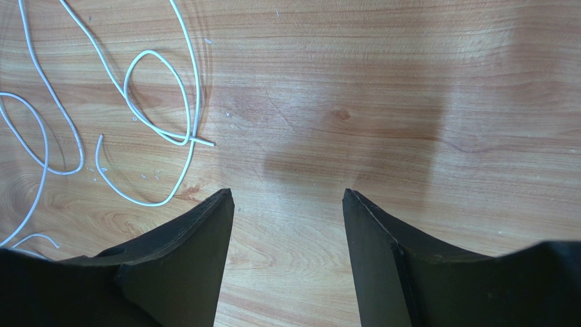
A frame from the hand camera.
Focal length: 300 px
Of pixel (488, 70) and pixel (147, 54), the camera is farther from pixel (147, 54).
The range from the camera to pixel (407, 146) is 14 cm.
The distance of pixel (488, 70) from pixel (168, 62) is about 16 cm.
